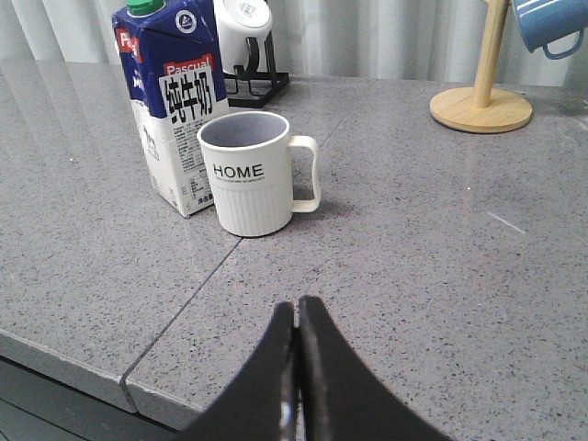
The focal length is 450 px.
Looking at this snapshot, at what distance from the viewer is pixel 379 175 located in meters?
0.506

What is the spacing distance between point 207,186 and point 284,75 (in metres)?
0.370

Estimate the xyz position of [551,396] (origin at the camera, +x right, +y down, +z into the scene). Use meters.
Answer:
(0.158, 0.113, 0.277)

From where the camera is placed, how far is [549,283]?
352 mm

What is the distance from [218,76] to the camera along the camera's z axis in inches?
16.68

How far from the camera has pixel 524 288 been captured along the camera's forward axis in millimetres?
350

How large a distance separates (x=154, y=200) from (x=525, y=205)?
381 millimetres

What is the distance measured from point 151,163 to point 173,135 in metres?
0.069

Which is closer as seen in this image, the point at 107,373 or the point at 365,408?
the point at 365,408

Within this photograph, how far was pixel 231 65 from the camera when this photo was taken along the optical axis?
66.5 cm

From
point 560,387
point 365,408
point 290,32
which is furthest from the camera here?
point 290,32

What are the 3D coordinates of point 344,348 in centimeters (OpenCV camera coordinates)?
(1.0, 2.7, 8.8)

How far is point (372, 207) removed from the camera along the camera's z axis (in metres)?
0.457

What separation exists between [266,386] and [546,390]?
27.2 centimetres

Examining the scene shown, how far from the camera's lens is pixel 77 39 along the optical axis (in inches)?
40.62

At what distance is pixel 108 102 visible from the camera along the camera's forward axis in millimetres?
768

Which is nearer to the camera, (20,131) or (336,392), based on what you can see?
(336,392)

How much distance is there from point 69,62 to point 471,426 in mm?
1032

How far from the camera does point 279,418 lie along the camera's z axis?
0.066 metres

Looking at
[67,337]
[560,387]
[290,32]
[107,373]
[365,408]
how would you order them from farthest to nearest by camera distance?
[290,32], [67,337], [107,373], [560,387], [365,408]

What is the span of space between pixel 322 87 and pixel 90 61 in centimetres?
61.1

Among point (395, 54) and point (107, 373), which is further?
point (395, 54)

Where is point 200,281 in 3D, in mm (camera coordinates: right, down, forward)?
(-77, 61, 385)
